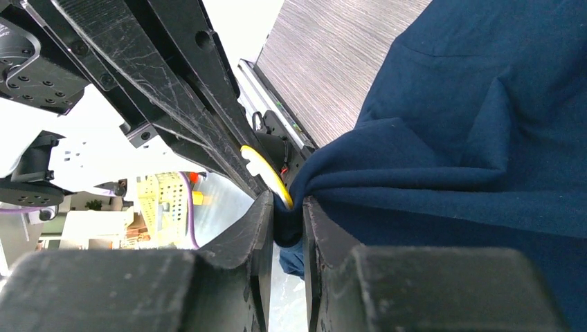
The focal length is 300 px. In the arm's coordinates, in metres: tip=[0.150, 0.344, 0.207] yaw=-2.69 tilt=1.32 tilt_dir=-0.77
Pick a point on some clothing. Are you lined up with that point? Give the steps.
Clothing: at (450, 137)
Where the gripper would land if lowered vertically: (463, 220)
Gap right in the image ≈ 0.000 m
Gap up in the image ≈ 0.076 m
Image right, in the arm's axes = (cos(yaw), sin(yaw)) = (cos(-2.69), sin(-2.69)) = (-0.900, -0.436)
Image up, in the arm's axes = (-sin(yaw), cos(yaw)) = (0.436, -0.900)
Move = gap right × image right + gap up × image up = 0.000 × (-0.900, -0.436) + 0.076 × (0.436, -0.900) = (0.033, -0.068) m
Target = tip + move = (0.150, 0.344) + (0.033, -0.068) = (0.183, 0.276) m
Length of the move = √(0.033² + (-0.068)²) = 0.076 m
Lined up (within 0.02 m)? 0.076 ≥ 0.02, so no
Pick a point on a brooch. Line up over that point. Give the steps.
Brooch: at (267, 173)
Where the gripper would land if lowered vertically: (463, 220)
Gap right in the image ≈ 0.006 m (as if seen from straight overhead; perspective puts the point's pixel left of the landing spot)
Gap up in the image ≈ 0.010 m
Image right, in the arm's axes = (cos(yaw), sin(yaw)) = (cos(-2.69), sin(-2.69)) = (-0.900, -0.436)
Image up, in the arm's axes = (-sin(yaw), cos(yaw)) = (0.436, -0.900)
Move = gap right × image right + gap up × image up = 0.006 × (-0.900, -0.436) + 0.010 × (0.436, -0.900) = (-0.001, -0.012) m
Target = tip + move = (0.150, 0.344) + (-0.001, -0.012) = (0.149, 0.332) m
Length of the move = √((-0.001)² + (-0.012)²) = 0.012 m
Already lined up (within 0.02 m)? 0.012 < 0.02, so yes
